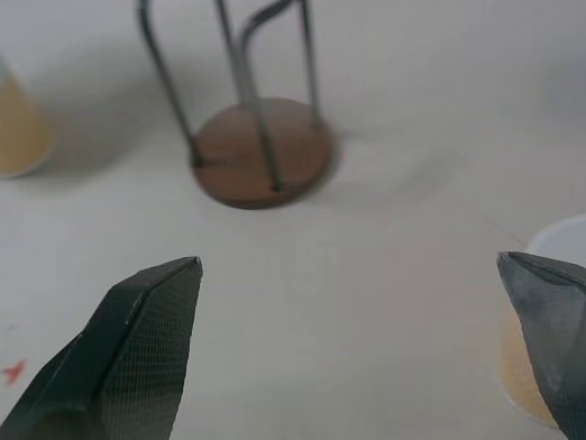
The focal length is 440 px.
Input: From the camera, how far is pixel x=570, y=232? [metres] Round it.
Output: 0.17 metres
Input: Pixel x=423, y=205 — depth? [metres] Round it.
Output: 0.29 metres
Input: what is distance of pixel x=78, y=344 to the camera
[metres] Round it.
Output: 0.06 metres
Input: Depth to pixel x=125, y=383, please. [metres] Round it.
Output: 0.06 metres
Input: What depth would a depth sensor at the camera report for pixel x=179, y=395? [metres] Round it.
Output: 0.08 metres
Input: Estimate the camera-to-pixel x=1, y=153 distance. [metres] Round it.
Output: 0.33 metres
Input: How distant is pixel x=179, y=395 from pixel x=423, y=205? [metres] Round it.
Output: 0.24 metres
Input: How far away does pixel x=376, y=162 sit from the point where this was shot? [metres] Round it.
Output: 0.32 metres
